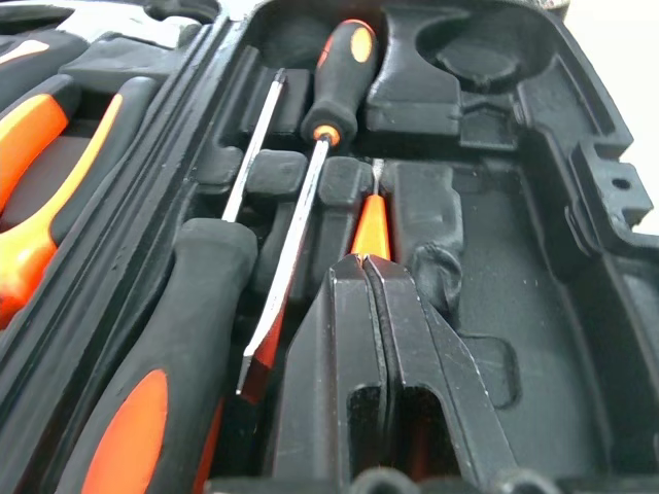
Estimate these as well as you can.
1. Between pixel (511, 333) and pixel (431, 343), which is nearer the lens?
Pixel (431, 343)
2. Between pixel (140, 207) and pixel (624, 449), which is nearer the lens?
Pixel (624, 449)
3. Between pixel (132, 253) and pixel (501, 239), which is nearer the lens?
Pixel (132, 253)
